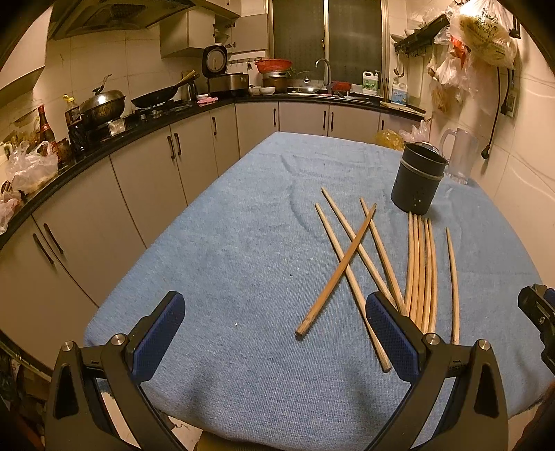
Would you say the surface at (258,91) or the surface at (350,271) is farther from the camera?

the surface at (258,91)

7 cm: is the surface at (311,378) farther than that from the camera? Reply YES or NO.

YES

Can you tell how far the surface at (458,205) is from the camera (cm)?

about 33.2 cm

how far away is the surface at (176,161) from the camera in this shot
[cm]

about 101.0 cm

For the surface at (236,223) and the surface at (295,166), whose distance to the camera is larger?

the surface at (295,166)

